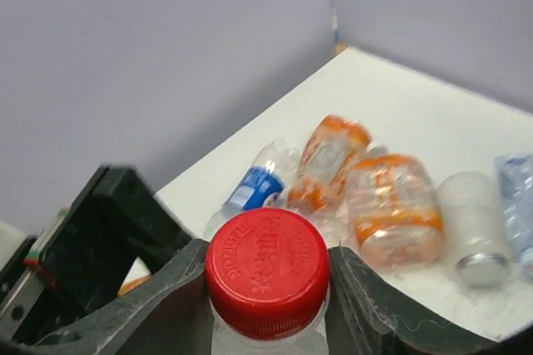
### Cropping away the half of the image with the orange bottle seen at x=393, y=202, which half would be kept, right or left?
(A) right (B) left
(B)

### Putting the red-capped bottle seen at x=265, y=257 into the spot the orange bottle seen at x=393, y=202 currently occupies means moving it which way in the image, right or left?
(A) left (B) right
(B)

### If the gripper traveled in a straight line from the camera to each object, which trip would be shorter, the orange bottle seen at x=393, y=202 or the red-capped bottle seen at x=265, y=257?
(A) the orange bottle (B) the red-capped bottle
(B)

